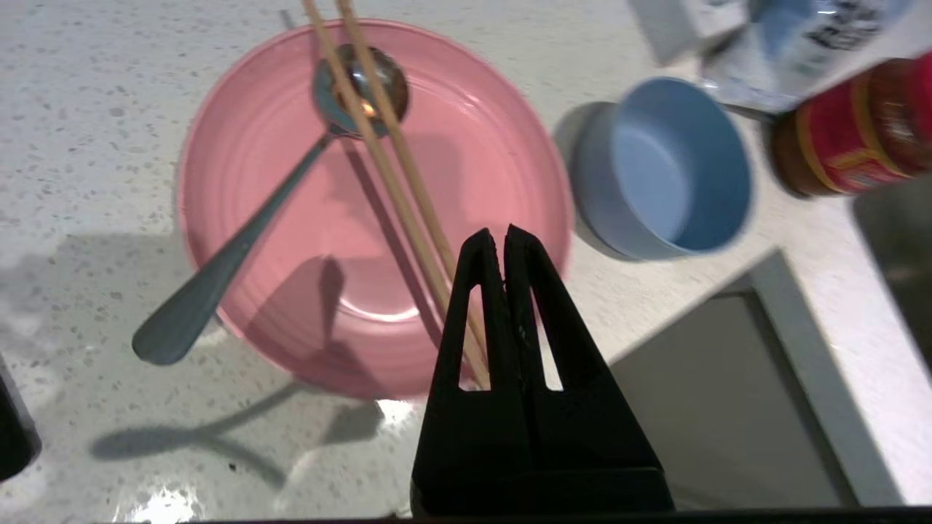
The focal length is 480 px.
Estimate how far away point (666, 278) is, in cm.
32.8
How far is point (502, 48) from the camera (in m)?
0.315
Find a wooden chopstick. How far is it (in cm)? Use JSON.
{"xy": [438, 288], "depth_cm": 25.4}
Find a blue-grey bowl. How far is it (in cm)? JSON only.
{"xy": [661, 172], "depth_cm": 33.0}
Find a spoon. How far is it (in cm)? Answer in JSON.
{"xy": [166, 335], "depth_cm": 18.8}
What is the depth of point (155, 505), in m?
0.210
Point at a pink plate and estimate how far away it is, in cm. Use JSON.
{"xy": [325, 299], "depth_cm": 24.0}
